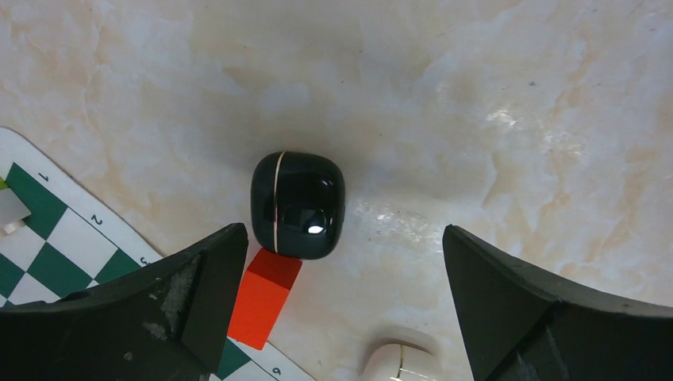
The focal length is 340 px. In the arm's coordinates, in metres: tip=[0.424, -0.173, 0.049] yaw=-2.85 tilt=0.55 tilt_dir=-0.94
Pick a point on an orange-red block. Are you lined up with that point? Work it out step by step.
Orange-red block: pixel (266, 296)
Going straight down, the gripper lands at: (353, 208)
Offset right in the image ≈ -0.040 m
Offset up in the image ≈ -0.042 m
Image right, in the arm's axes = (cos(yaw), sin(yaw)) = (cos(-2.85), sin(-2.85)) = (-0.958, -0.287)
Image up, in the arm's axes = (-sin(yaw), cos(yaw)) = (0.287, -0.958)
Move = offset right · image right + offset up · image up = -0.040 · (-0.958, -0.287) + (-0.042) · (0.287, -0.958) = (0.026, 0.052) m
Target = tip + move = (0.424, -0.173) + (0.026, 0.052) = (0.450, -0.121) m
Length of the move = √(0.026² + 0.052²) = 0.058 m
Lined up (within 0.02 m)? 0.058 ≥ 0.02, so no
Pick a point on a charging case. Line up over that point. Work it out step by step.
Charging case: pixel (298, 205)
Going straight down, the gripper lands at: (353, 208)
Offset right in the image ≈ -0.021 m
Offset up in the image ≈ 0.009 m
Image right, in the arm's axes = (cos(yaw), sin(yaw)) = (cos(-2.85), sin(-2.85)) = (-0.958, -0.287)
Image up, in the arm's axes = (-sin(yaw), cos(yaw)) = (0.287, -0.958)
Move = offset right · image right + offset up · image up = -0.021 · (-0.958, -0.287) + 0.009 · (0.287, -0.958) = (0.023, -0.003) m
Target = tip + move = (0.424, -0.173) + (0.023, -0.003) = (0.447, -0.176) m
Length of the move = √(0.023² + (-0.003)²) = 0.023 m
Lined up to begin with (within 0.02 m)? 0.023 ≥ 0.02, so no
